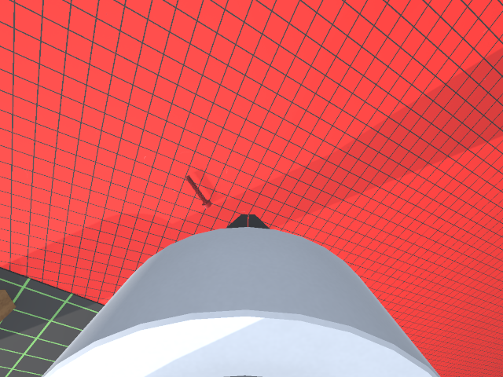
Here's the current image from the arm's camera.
What up/down adjustment of the end effector, in its own frame, centers it on the bolt (centimetres)? Return JSON. Count up as positive.
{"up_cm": 1.9}
What's the approach distance from the fingertips to point (x=203, y=148) (centimetres)? Return JSON.
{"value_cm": 0.6}
How far are the pincers' tips from point (x=486, y=178) (centimetres)? Return JSON.
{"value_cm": 23.8}
Left/right offset of the bolt with respect to the end effector (centimetres)? Return JSON. Use signs: + is right.
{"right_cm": -4.0}
How far forward of the tool tip is the bolt, along the tool axis (centimetres)? Return JSON.
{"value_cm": 0.7}
I need the distance between the fingertips and point (x=478, y=210). Report lengths in centimetres. Return JSON.
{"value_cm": 25.1}
How far is point (x=203, y=148) displaced sideways from the gripper fingers (centimetres)? Return JSON. Use signs: + is right.
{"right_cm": -3.4}
